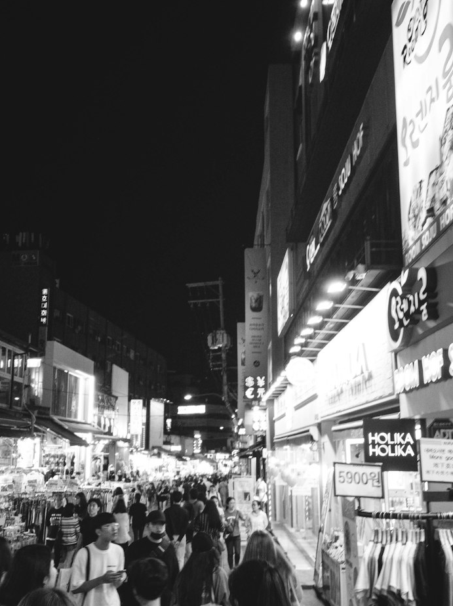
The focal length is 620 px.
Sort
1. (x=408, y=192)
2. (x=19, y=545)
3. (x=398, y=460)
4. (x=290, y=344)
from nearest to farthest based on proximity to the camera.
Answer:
(x=398, y=460) < (x=408, y=192) < (x=19, y=545) < (x=290, y=344)

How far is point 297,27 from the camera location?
27.3m

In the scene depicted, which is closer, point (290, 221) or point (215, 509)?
point (215, 509)

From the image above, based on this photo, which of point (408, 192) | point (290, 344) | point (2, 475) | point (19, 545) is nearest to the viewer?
point (408, 192)

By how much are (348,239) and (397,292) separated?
5.67 m

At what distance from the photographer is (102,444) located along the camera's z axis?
151 ft

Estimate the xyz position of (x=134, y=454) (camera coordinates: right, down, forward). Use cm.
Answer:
(-787, 1285, 5207)

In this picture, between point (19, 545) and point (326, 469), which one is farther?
point (326, 469)

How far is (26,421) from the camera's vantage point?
24.2 metres

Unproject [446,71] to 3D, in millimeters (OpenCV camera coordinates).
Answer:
(2623, -2746, 7467)

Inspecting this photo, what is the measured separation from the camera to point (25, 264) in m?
37.6

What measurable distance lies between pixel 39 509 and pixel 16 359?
617 inches

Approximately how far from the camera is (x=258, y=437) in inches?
1757

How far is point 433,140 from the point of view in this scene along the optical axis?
789cm

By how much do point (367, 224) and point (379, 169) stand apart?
1.41 metres

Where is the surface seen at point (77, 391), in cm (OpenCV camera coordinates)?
(-1021, 605, 4180)

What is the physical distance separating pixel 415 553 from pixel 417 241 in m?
5.47

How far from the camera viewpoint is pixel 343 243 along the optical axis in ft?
49.3

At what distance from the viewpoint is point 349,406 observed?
12.7 m

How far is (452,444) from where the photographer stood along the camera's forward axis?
189 inches

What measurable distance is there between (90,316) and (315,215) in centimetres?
3210

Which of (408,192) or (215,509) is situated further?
(215,509)

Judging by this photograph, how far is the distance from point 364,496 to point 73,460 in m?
29.8
